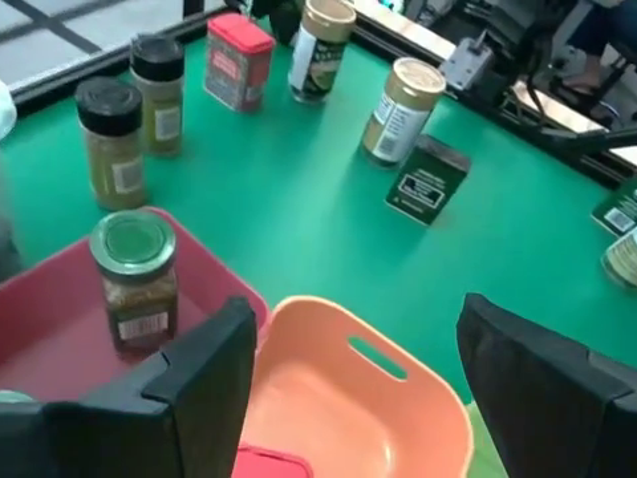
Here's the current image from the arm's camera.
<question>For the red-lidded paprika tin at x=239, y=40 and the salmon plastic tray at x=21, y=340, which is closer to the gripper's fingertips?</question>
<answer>salmon plastic tray</answer>
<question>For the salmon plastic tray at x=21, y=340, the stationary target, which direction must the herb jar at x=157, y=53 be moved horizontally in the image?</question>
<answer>left</answer>
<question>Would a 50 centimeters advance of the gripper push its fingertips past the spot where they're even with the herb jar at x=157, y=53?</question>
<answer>yep</answer>
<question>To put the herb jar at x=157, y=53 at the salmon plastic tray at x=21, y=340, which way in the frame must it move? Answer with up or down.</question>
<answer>down</answer>
